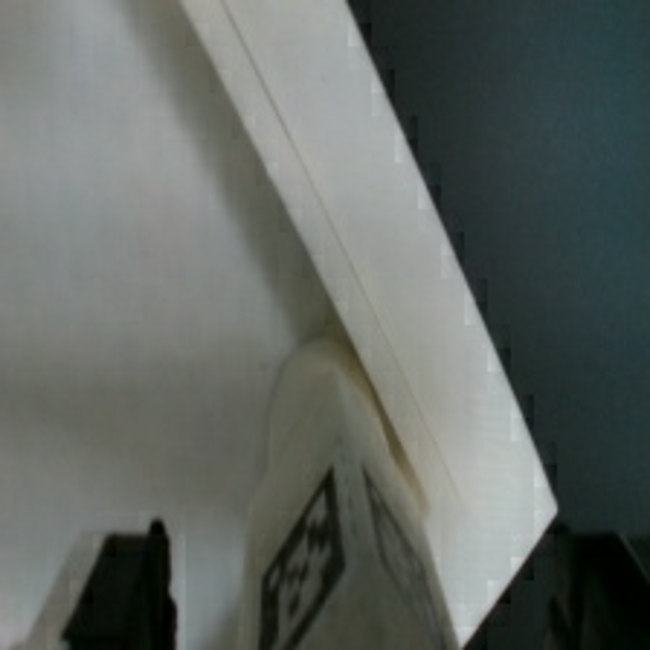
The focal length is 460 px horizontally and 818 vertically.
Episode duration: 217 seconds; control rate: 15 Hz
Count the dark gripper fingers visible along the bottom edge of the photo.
Two
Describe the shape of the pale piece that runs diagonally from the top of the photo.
It is a long, straight bar with flat sides and a squared-off end.
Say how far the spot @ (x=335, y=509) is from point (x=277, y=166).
Roughly 4.5 centimeters in a straight line.
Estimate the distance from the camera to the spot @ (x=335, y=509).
Somewhere near 8.3 centimeters.
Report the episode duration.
The episode duration is 217 seconds.
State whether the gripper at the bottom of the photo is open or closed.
Open
